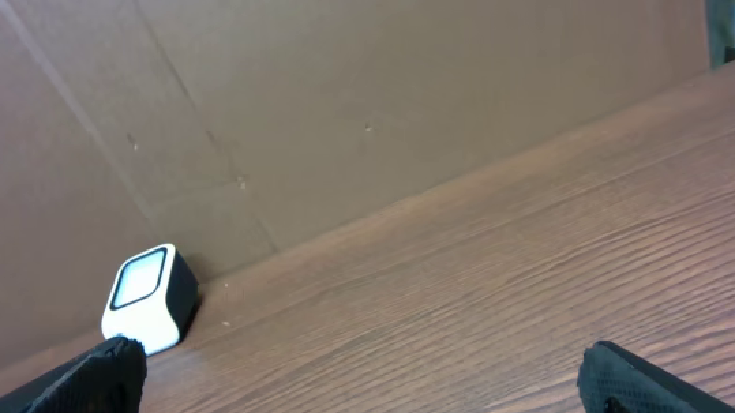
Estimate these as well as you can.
How far back from the lens is the point at (663, 146)? Roughly is fine. Don't use digits.

forty-eight centimetres

What's the distance from my viewpoint to the point at (322, 307)? Roughly is fine. Don't use digits.

forty-nine centimetres

camera distance: the point at (3, 353) less than the point at (409, 127)? True or false?

false

Distance from camera to the point at (525, 105): does it exceed 30 centimetres? True or false?

true

does the point at (468, 63) sit further than 140 centimetres away from the lens
True or false?

false

Distance from camera to the point at (87, 241): does it exceed 29 centimetres? True or false?

true

